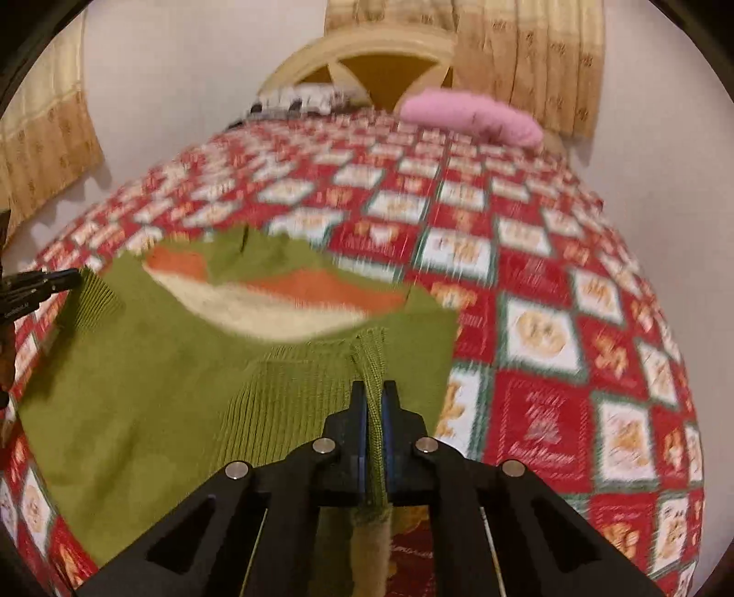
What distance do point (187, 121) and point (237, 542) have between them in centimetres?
243.4

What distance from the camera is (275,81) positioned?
4.063ft

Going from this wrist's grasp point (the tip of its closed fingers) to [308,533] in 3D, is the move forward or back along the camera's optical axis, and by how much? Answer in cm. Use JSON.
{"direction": "back", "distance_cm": 8.2}

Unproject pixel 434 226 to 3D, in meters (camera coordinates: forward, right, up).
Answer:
(0.354, 0.085, 0.119)

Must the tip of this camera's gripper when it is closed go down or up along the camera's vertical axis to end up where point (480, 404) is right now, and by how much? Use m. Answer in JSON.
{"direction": "down", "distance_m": 0.028}

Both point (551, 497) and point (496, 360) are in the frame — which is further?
point (496, 360)

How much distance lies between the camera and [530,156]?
29.14 inches

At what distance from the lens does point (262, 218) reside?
1.176 ft

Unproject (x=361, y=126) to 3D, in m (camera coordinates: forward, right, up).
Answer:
(0.835, -0.031, 0.668)

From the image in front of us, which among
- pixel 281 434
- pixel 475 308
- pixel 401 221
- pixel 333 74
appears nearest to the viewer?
pixel 281 434

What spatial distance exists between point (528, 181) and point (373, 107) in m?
1.153

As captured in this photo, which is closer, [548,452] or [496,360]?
[548,452]

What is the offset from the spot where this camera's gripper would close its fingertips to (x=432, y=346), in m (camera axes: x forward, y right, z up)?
(0.068, 0.044, 0.015)

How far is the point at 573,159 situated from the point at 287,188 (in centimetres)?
157.0

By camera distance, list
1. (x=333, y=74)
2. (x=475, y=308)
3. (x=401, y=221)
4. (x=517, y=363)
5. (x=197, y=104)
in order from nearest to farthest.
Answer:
(x=517, y=363) → (x=475, y=308) → (x=401, y=221) → (x=333, y=74) → (x=197, y=104)

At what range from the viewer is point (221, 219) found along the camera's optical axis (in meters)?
0.365

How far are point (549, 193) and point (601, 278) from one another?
12.54 inches

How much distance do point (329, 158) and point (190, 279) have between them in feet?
1.425

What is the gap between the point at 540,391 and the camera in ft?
0.624

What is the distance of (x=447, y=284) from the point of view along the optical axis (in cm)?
27.1

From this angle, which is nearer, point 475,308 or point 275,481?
point 275,481

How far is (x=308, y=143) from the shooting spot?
0.671 m

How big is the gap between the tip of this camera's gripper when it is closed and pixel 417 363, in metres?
0.067

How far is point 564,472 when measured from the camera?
0.143 meters

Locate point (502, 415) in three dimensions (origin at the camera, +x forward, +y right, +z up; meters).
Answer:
(0.181, 0.096, -0.072)

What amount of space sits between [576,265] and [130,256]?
0.613 m

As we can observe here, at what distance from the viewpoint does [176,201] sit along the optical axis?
0.433m
